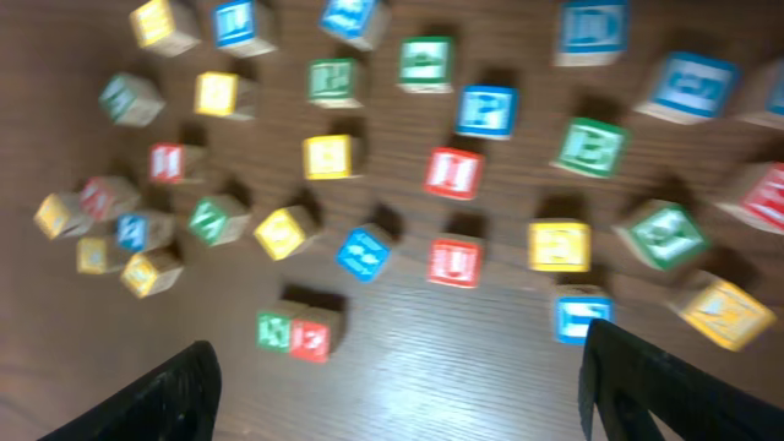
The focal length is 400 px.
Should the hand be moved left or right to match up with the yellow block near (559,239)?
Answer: right
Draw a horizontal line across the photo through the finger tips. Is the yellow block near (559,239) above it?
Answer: yes
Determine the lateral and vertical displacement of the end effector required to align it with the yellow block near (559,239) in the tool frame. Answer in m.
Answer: 0.105 m right, 0.043 m down
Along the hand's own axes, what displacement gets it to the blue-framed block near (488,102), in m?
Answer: 0.062 m right, 0.034 m up, 0.187 m forward
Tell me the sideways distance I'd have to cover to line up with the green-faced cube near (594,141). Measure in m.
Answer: 0.122 m right
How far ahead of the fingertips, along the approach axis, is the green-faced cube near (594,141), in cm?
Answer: about 16.3 cm
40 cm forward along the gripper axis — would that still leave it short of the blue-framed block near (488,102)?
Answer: no
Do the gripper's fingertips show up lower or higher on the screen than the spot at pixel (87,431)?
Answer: higher
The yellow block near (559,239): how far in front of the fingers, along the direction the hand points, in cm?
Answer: about 14.8 cm
